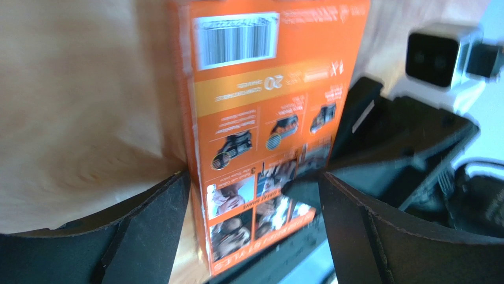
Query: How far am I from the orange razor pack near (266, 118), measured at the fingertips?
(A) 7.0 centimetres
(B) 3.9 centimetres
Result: B
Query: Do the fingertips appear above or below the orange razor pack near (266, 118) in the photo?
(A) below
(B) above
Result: A
